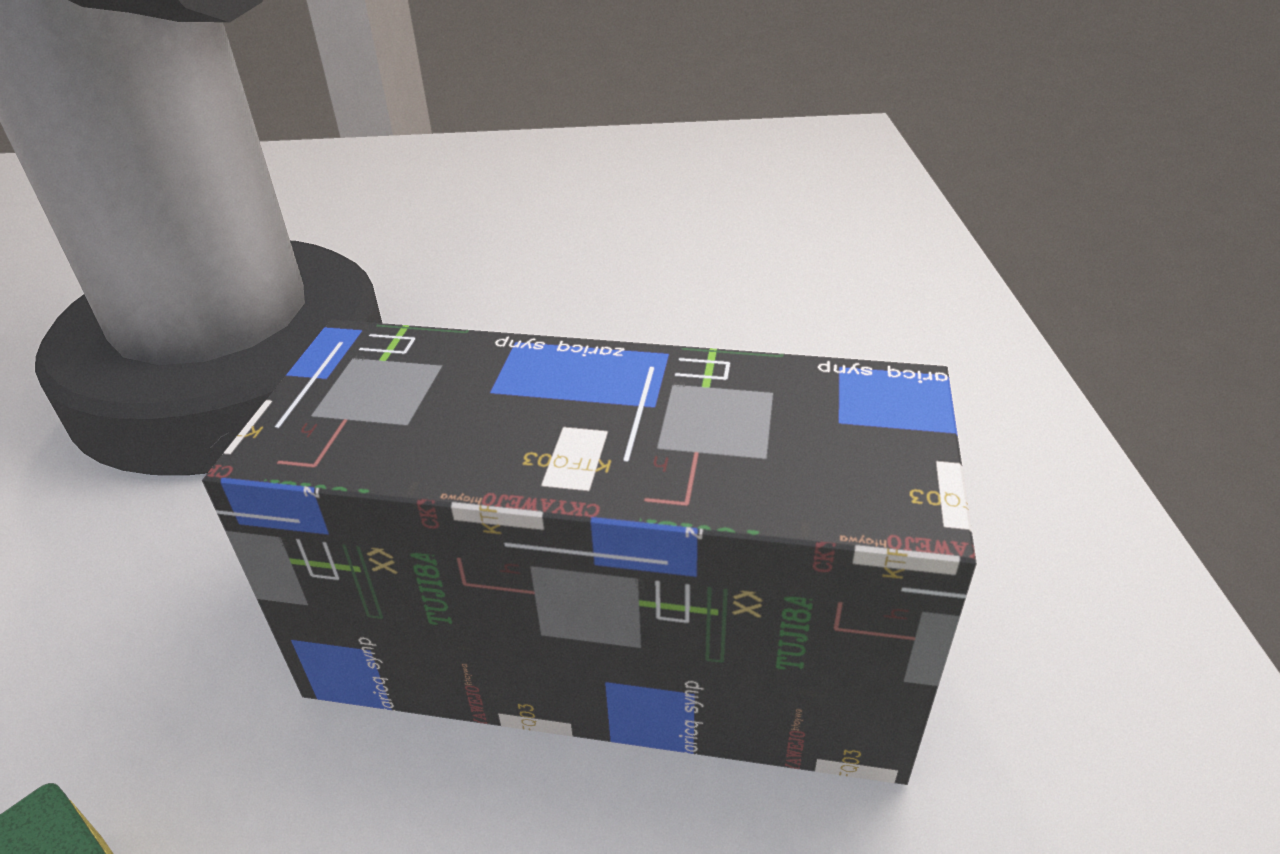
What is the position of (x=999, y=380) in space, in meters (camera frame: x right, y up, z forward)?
(0.149, 0.019, 0.372)

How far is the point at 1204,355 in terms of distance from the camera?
160.4cm

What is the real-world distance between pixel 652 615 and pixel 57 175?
24.3 cm

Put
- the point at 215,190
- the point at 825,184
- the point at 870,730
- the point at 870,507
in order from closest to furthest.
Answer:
1. the point at 870,507
2. the point at 870,730
3. the point at 215,190
4. the point at 825,184

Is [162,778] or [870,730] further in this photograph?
[162,778]

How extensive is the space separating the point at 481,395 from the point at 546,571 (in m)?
0.050

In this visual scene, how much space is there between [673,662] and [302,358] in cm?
12.8

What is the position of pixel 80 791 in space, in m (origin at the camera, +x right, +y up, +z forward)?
(-0.151, -0.099, 0.243)

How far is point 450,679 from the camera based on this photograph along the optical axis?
242 mm

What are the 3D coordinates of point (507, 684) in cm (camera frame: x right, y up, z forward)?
(-3.5, -6.9, 23.9)

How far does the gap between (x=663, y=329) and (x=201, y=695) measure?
235 millimetres

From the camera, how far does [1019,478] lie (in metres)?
0.326

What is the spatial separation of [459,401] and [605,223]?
0.937 feet

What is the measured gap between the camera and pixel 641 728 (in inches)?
9.50

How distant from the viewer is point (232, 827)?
23.4 centimetres

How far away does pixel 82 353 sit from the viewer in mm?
344

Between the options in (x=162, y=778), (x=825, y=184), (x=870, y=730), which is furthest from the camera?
(x=825, y=184)

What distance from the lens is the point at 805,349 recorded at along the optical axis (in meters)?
0.393

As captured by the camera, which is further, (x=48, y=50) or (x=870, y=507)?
(x=48, y=50)

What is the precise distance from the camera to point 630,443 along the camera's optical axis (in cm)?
21.2

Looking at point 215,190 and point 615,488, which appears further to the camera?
point 215,190

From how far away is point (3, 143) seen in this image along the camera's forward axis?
255.1 cm

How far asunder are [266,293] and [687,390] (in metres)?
0.196
